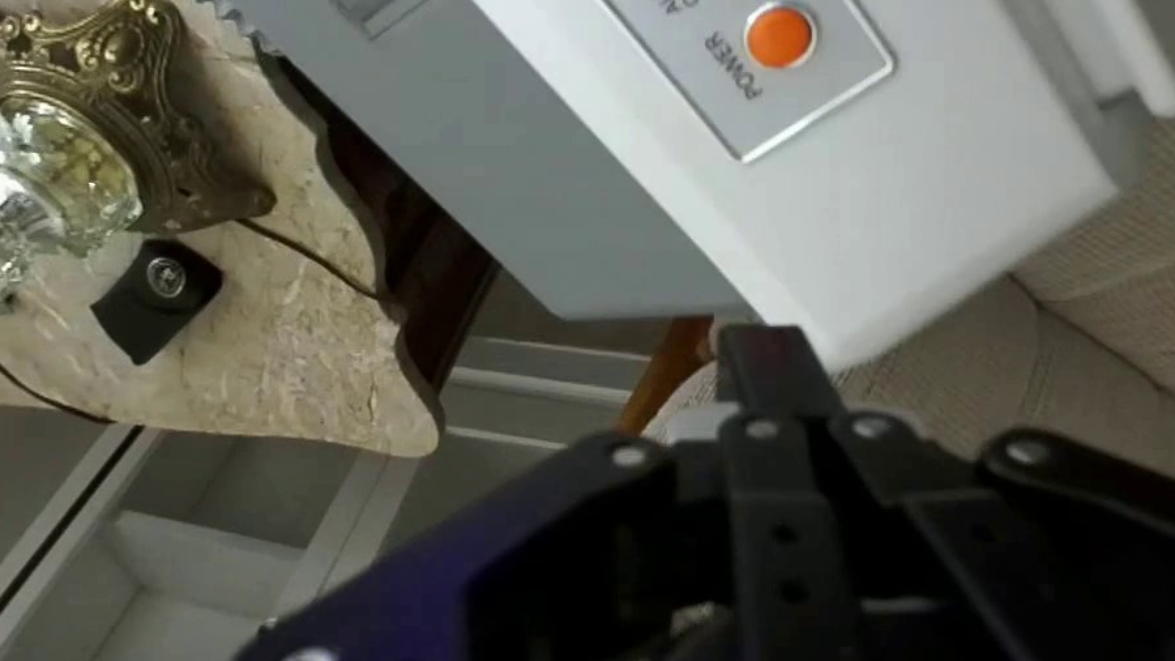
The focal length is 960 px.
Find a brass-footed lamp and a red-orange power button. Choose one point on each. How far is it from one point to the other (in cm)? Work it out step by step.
Brass-footed lamp: pixel (86, 160), depth ≈ 62.1 cm
Red-orange power button: pixel (782, 26), depth ≈ 22.9 cm
Offset in the image plane ≈ 37.4 cm
Depth offset = 62.1 − 22.9 = 39.2 cm
Total distance = √(offset in the image plane² + depth offset²) = √(37.4² + 39.2²) = 54.2 cm
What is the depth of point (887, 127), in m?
0.24
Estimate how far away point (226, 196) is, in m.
0.69
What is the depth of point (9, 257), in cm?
59.1
